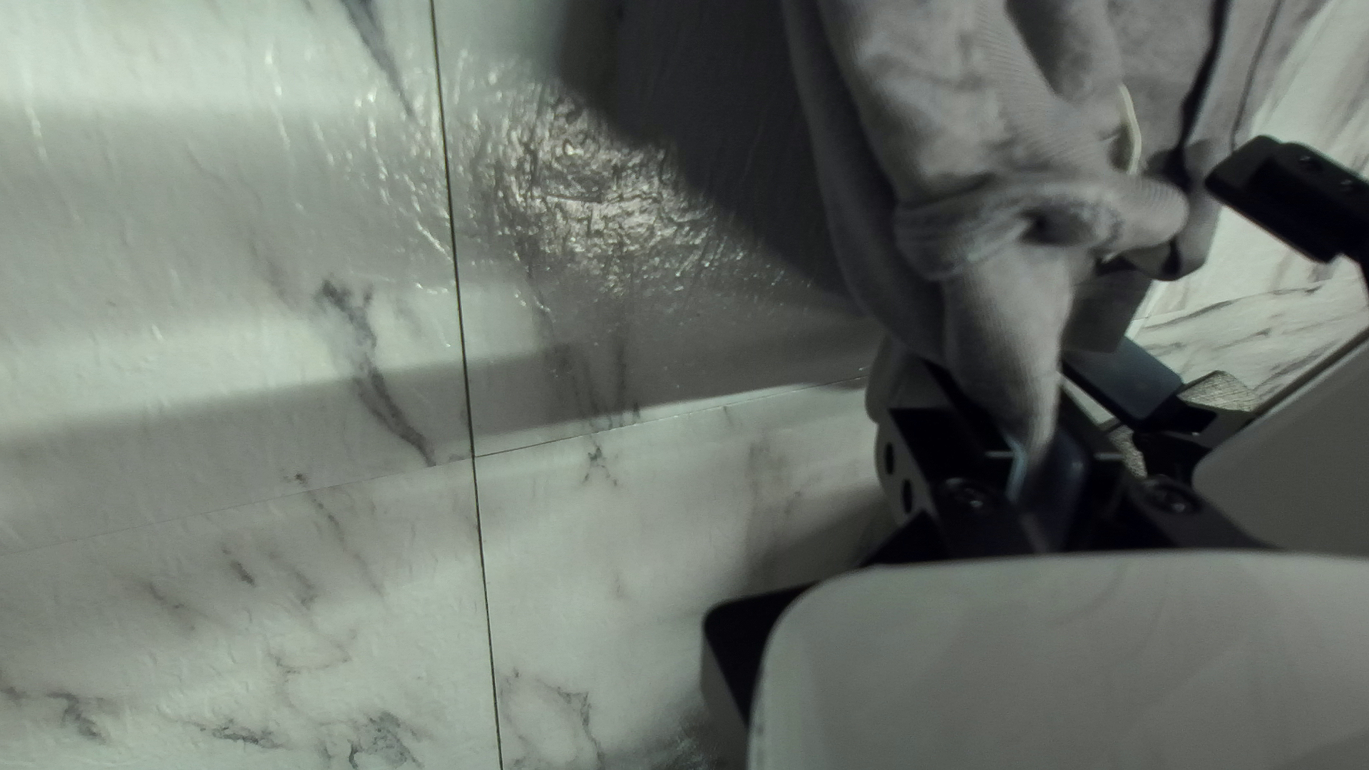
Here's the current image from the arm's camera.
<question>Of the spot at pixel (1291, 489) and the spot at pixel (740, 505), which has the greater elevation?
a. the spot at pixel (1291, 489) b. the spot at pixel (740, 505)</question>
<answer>a</answer>
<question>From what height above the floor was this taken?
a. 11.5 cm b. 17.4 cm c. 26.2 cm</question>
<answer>b</answer>
